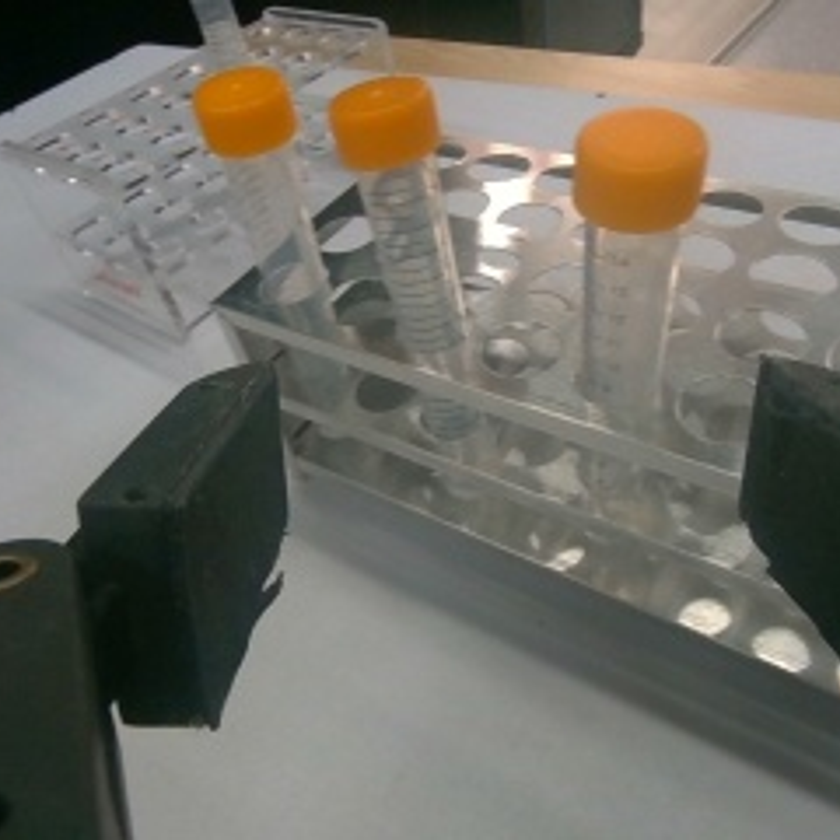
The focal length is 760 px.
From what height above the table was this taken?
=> The camera is at 187 mm.
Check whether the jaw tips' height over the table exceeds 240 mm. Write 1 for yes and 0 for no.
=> 0.
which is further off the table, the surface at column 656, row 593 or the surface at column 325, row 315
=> The surface at column 325, row 315 is higher.
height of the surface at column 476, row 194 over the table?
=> It's 74 mm up.
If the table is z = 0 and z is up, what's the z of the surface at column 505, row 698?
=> Its height is 0 mm.
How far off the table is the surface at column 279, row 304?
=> Its height is 73 mm.
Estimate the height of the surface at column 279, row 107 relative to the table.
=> Its height is 123 mm.
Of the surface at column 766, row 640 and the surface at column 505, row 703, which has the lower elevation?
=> The surface at column 505, row 703 is lower.
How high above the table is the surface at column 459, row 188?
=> Its height is 74 mm.
